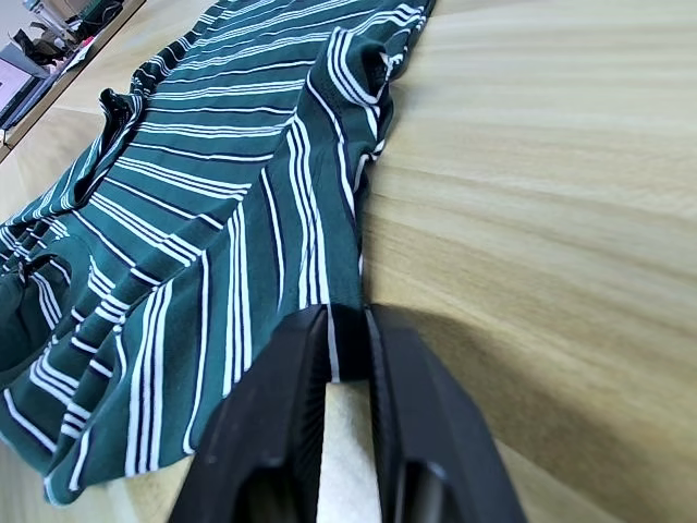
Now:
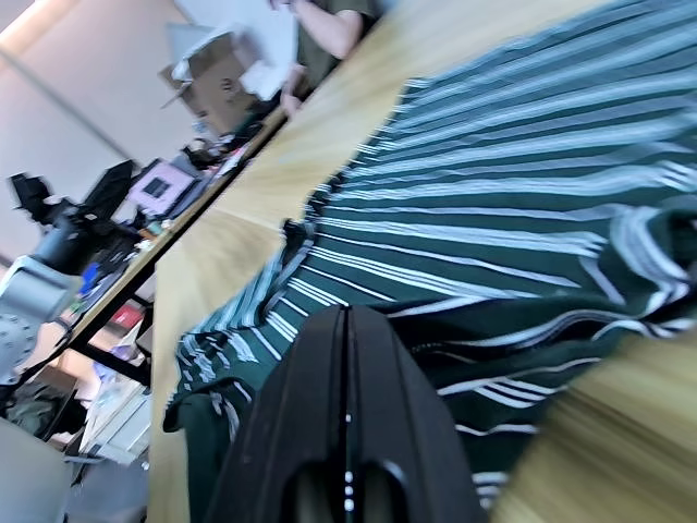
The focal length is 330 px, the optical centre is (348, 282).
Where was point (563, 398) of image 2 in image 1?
moved
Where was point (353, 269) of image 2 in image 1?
[173, 135]
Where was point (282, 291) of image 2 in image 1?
[107, 171]
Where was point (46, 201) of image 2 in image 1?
out of view
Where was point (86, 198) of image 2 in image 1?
out of view
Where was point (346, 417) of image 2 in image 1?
on the gripper
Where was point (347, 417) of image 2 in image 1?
on the gripper
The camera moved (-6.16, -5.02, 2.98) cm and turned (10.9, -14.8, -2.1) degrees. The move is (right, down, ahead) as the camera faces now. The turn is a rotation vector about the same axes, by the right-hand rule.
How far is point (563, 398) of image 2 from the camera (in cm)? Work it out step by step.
Match in image 1: it moved, so can't triangulate
Depth by eye ~ 11.8 cm
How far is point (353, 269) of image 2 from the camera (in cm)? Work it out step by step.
Match in image 1: (173, 135)
Lens distortion: small
Corrected for the turn = (173, 135) rotated by (-10.9, 14.8, 2.1) degrees = (281, 211)
Parallax in x = 281 - 353 = -72 px
Pixels from centre = 281 - 348 = -67 px
Depth = (focal length * move right - pixels from centre * move ahead) / parallax = (330 * (-6.16) - (-67) * 2.98) / (-72) = (-2032.8 - (-199.66)) / (-72) = -1833.14 / (-72) = 25.5 cm
